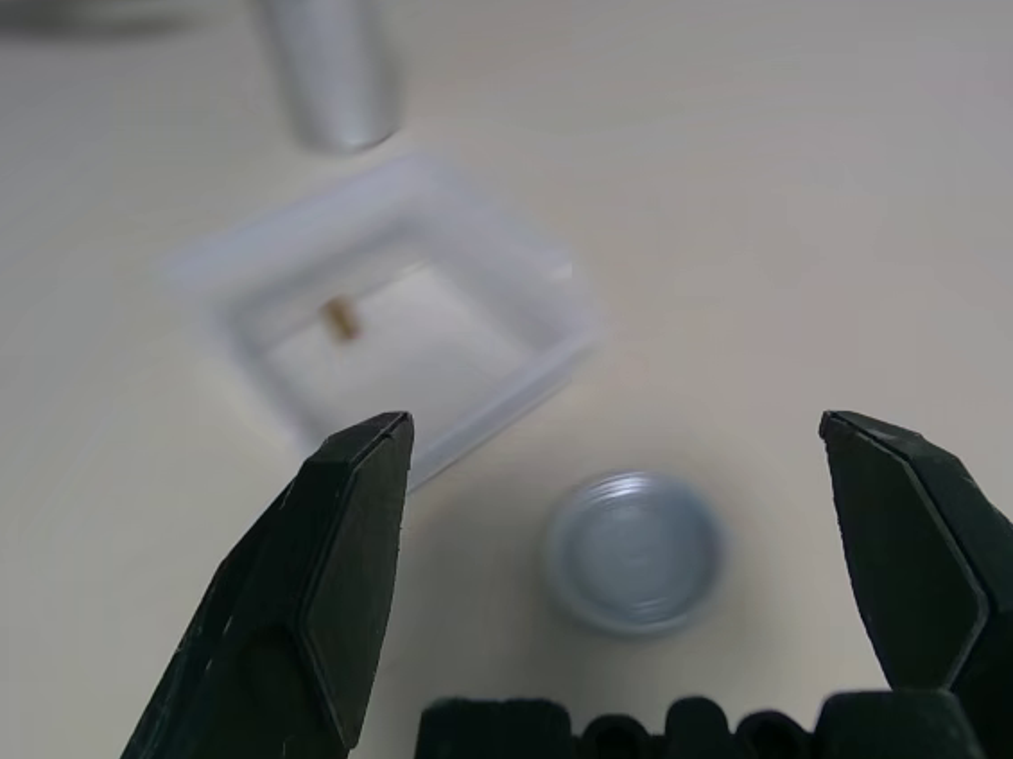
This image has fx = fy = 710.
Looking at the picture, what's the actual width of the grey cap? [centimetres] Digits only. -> 5.1
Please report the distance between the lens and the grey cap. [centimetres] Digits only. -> 20.6
